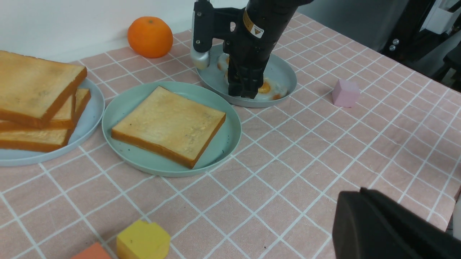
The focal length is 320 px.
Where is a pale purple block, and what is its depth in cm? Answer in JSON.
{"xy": [346, 91], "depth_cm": 56.7}
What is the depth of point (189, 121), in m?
0.453
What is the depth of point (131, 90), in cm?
49.1
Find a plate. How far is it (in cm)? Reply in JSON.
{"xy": [144, 160], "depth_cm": 40.6}
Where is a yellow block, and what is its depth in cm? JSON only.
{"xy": [143, 240], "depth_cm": 29.9}
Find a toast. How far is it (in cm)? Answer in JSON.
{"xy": [171, 125], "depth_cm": 44.1}
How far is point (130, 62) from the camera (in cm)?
57.2
